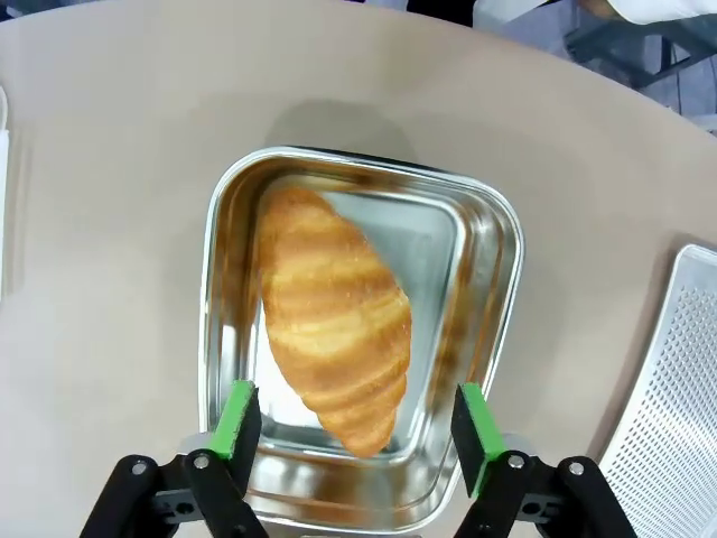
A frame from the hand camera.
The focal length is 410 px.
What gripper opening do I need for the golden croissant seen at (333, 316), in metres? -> 0.068 m
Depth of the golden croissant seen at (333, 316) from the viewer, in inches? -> 6.7 in
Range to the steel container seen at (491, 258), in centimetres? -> 17.7 cm
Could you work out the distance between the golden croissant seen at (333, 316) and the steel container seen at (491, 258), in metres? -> 0.075 m
